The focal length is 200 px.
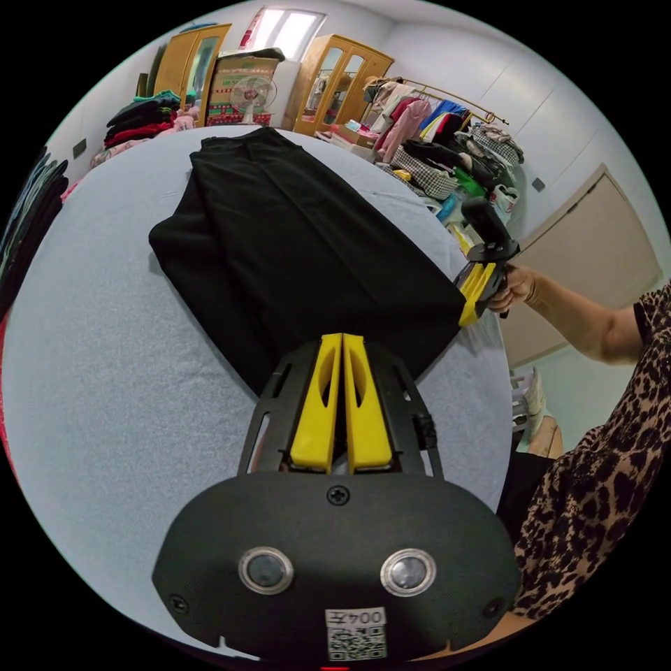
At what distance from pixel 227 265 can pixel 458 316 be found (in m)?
0.269

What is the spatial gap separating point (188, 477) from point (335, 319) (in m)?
0.173

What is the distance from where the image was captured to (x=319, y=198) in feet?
0.765

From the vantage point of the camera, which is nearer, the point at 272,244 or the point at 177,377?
the point at 177,377

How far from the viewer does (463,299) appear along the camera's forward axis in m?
0.229

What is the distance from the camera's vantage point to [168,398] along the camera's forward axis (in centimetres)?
10.8

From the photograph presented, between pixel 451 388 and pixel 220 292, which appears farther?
pixel 451 388

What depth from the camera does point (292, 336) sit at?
0.149 m

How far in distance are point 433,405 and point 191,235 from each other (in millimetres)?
303

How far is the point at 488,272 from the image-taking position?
0.708ft

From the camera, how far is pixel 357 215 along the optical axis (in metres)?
0.240

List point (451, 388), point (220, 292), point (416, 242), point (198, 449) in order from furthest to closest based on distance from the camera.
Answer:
point (416, 242) > point (451, 388) > point (220, 292) > point (198, 449)

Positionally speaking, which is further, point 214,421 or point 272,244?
point 272,244

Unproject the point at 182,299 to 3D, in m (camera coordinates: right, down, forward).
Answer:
(-0.138, -0.038, 0.138)

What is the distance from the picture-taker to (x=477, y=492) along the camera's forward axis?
16.2 cm

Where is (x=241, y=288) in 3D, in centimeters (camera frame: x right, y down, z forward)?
(-8.1, -4.5, 14.8)

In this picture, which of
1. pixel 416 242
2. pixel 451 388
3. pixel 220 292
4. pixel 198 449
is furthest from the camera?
pixel 416 242

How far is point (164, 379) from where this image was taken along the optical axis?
0.365 feet

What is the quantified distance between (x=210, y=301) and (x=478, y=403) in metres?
0.317

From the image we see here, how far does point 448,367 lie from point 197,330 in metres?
0.259

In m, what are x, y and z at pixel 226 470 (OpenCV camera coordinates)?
(-0.078, 0.089, 0.106)

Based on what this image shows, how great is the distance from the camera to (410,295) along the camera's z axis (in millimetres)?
211

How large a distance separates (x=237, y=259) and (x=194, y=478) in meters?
0.179
